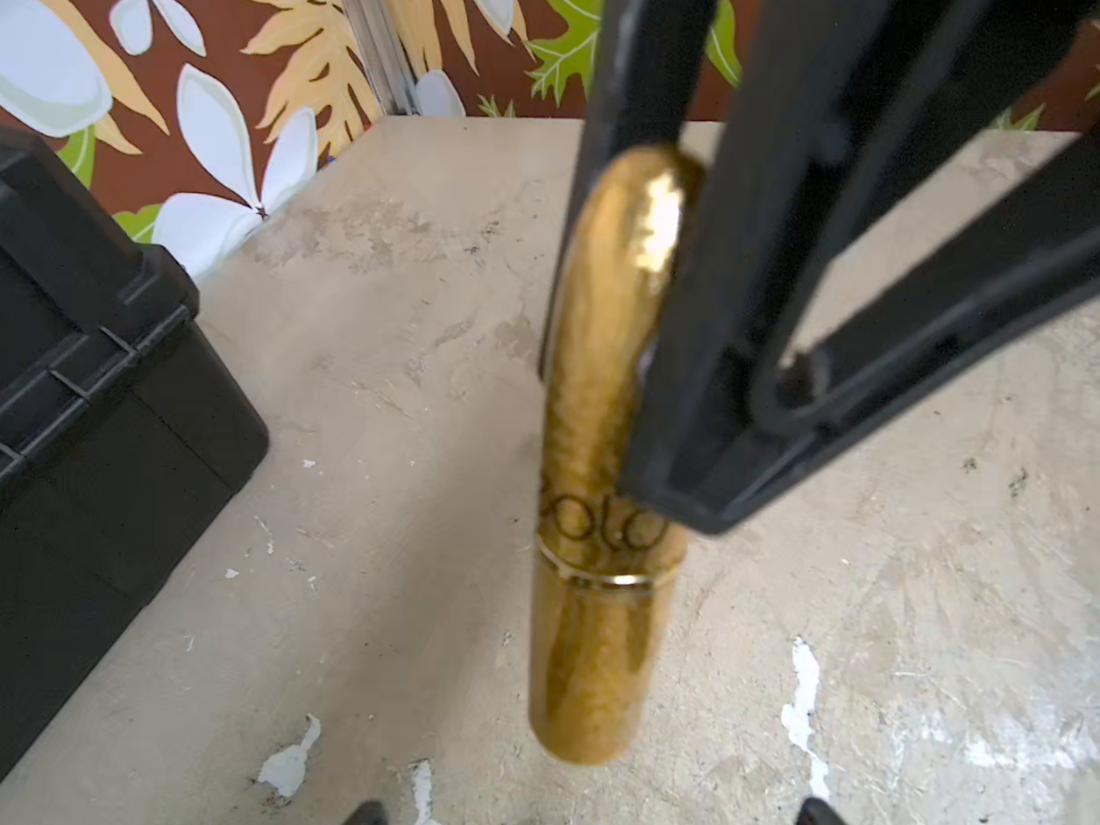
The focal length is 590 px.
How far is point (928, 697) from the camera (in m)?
0.228
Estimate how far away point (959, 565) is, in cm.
25.7
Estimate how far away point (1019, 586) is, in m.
0.247
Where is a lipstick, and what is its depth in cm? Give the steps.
Pixel: (597, 641)
Endpoints: (601, 764), (628, 151)
Apparent size = √((628 - 601)² + (764 - 151)²) = 614 px
Real size ≈ 7.4 cm
Depth = focal length · real size / apparent size = 590 · 7.4 / 614 = 7.1 cm
